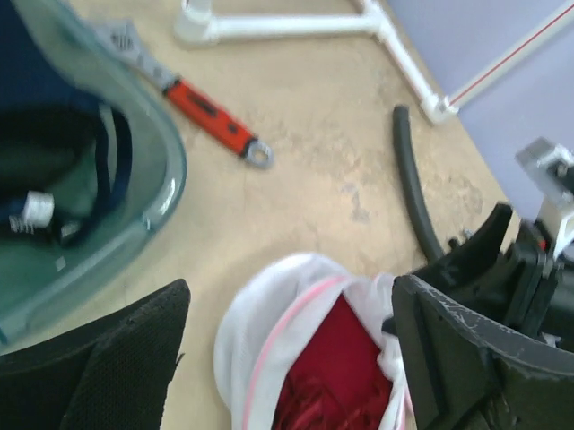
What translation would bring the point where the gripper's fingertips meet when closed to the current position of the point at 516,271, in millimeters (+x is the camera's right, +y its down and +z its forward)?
(143, 10, 86)

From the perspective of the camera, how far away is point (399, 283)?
0.475 feet

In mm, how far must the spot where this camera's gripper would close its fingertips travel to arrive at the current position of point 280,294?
188

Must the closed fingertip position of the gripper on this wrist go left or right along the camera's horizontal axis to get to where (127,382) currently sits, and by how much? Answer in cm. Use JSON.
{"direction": "left", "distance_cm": 4.5}

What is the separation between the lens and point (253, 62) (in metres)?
0.503

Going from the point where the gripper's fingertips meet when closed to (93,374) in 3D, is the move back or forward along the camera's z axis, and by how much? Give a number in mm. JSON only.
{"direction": "back", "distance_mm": 60}

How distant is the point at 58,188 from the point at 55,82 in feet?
0.283

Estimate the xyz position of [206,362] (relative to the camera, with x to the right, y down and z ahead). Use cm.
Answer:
(-6.9, 12.7, 33.6)

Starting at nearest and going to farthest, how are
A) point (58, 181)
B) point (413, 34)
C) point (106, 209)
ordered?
point (58, 181), point (106, 209), point (413, 34)

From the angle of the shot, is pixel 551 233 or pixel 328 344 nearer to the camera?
pixel 551 233

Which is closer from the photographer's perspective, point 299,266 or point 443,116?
point 299,266

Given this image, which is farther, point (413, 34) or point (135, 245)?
point (413, 34)

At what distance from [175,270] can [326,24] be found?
431 millimetres

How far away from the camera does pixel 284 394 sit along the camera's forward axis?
30.9 cm

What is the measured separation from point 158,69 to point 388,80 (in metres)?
0.379

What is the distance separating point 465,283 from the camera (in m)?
0.319

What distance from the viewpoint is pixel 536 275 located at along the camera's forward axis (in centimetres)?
23.1

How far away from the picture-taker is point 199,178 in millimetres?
402

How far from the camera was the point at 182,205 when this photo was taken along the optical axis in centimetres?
38.3

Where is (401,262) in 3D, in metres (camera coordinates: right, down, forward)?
(0.148, 0.062, 0.486)

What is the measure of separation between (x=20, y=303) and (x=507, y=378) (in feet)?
0.817

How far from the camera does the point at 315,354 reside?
0.336m

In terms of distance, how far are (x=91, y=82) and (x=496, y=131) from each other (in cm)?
66.2

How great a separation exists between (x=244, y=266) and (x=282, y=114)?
8.31 inches

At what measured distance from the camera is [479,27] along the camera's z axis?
0.659 metres

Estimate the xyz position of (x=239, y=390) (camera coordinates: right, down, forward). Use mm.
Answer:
(-35, 128, 282)

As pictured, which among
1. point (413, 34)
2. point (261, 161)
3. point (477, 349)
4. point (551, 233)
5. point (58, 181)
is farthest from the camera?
point (413, 34)
